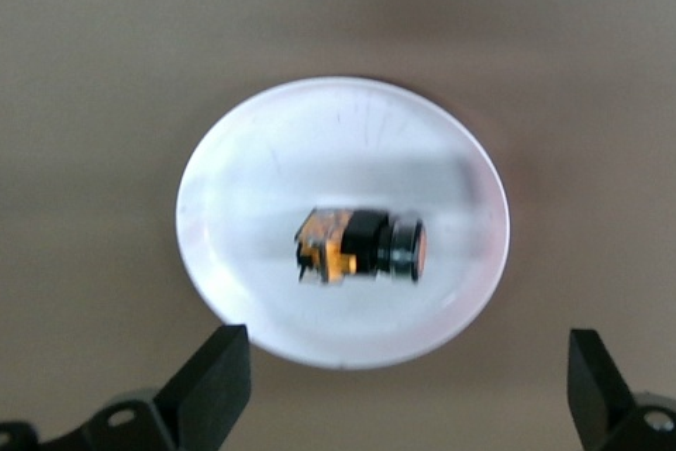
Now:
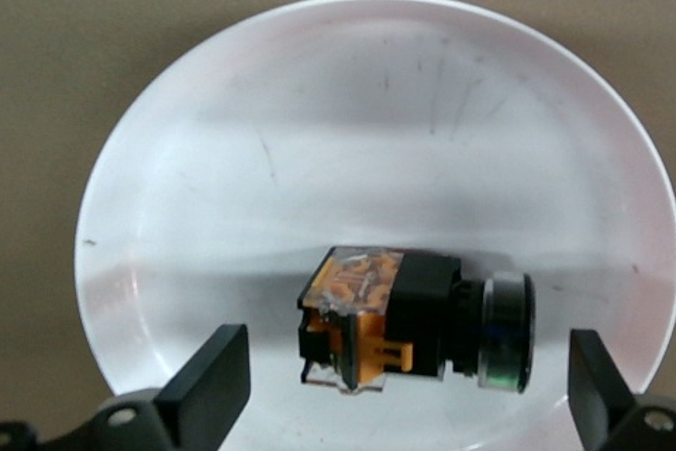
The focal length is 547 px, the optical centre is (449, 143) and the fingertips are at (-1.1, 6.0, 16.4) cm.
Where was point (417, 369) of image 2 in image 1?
[358, 272]
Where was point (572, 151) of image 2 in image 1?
[447, 151]
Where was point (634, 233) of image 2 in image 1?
[482, 196]
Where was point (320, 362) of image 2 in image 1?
[308, 271]
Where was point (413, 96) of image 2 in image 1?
[354, 124]
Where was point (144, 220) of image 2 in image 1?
[210, 196]
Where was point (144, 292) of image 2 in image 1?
[211, 234]
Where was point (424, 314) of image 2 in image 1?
[360, 243]
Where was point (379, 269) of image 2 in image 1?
[340, 218]
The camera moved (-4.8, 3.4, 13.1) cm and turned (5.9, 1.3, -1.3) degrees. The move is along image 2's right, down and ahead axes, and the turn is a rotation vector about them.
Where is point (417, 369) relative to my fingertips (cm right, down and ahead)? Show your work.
In image 1: (358, 272)
Lens distortion: small
With the camera's turn undone = (358, 272) rotated by (-5.9, -1.3, 1.3) degrees = (339, 331)
Shift in x = 339 - 417 = -78 px
Pixels from centre = 339 - 449 = -110 px
Depth = (focal length × move right - pixels from centre × move ahead) / shift = (547 × (-4.8) - (-110) × 13.1) / (-78) = (-2625.6 - (-1441)) / (-78) = -1184.6 / (-78) = 15.2 cm
Right of the camera = (x - centre x) × depth / focal length = (417 - 449) × 15.2 / 547 = -0.9 cm
Down from the camera = (y - centre y) × depth / focal length = (369 - 143) × 15.2 / 547 = 6.3 cm
Offset = (right, down, depth) - fingertips = (-0.9, 6.3, 15.2) - (-1.1, 6.0, 16.4) = (0.2, 0.3, -1.2) cm
Between the fingers? yes
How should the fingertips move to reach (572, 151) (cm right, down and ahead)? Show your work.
In image 1: (447, 151)
Lens distortion: small
With the camera's turn undone = (447, 151) rotated by (-5.9, -1.3, 1.3) degrees = (434, 207)
Shift in x = 434 - 572 = -138 px
Pixels from centre = 434 - 449 = -15 px
Depth = (focal length × move right - pixels from centre × move ahead) / shift = (547 × (-4.8) - (-15) × 13.1) / (-138) = (-2625.6 - (-196.5)) / (-138) = -2429.1 / (-138) = 17.6 cm
Right of the camera = (x - centre x) × depth / focal length = (572 - 449) × 17.6 / 547 = 4.0 cm
Down from the camera = (y - centre y) × depth / focal length = (151 - 143) × 17.6 / 547 = 0.3 cm
Offset = (right, down, depth) - fingertips = (4.0, 0.3, 17.6) - (-1.1, 6.0, 16.4) = (5.1, -5.7, 1.2) cm
Between the fingers? no
